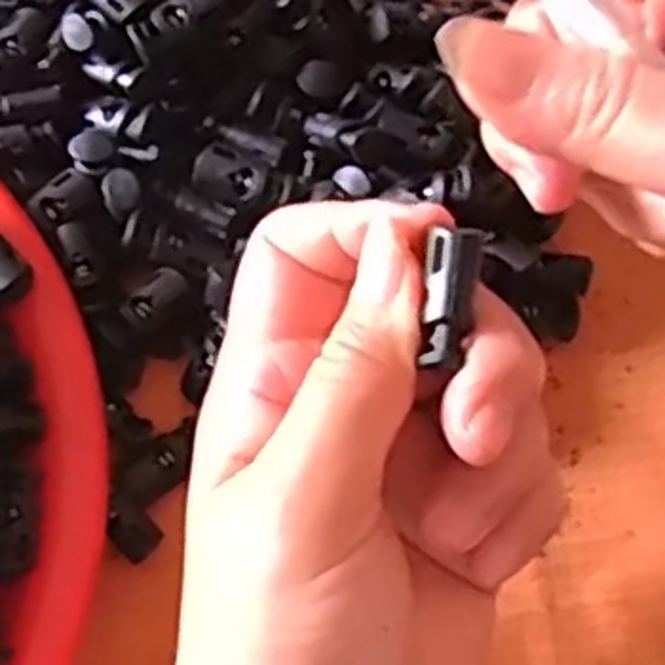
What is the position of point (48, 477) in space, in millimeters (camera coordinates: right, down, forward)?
(-72, 37, 265)

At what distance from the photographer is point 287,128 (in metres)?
0.31

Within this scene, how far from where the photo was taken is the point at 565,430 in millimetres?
306

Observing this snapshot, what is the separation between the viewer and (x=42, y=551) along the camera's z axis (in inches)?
10.15

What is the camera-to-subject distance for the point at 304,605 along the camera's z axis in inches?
7.29

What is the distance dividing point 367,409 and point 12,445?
4.13 inches

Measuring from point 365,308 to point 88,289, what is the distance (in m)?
0.11

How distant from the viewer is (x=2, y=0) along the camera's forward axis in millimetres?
317

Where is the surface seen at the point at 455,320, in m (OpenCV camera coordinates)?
(0.022, -0.002, 0.203)

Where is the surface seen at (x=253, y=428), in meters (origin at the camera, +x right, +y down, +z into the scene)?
(-0.016, 0.019, 0.213)

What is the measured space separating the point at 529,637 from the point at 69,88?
198mm

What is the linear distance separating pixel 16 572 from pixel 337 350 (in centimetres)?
10.6

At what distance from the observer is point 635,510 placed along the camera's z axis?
30.1 cm

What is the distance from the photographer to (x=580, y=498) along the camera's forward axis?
0.30m

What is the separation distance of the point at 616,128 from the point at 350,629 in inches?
3.86

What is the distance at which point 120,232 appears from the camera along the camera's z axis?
293 millimetres

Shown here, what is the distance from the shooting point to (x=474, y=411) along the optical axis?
20.0 centimetres
